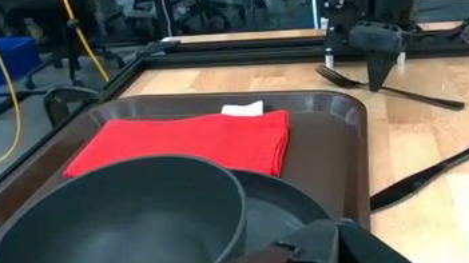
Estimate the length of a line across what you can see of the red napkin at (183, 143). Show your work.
True size ≈ 22.8 cm
Endpoints: (87, 144), (286, 143)
Size in pixels = √((286 − 87)² + (144 − 143)²) = 199 px
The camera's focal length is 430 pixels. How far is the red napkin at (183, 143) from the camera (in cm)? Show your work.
Depth = focal length × true size / size in pixels = 430 × 22.8 / 199 = 49.3 cm
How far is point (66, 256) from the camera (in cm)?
28.8
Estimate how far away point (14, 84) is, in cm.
297.1
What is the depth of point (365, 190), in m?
0.37
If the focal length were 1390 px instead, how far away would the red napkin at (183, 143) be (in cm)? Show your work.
Depth = focal length × true size / size in pixels = 1390 × 22.8 / 199 = 159.3 cm
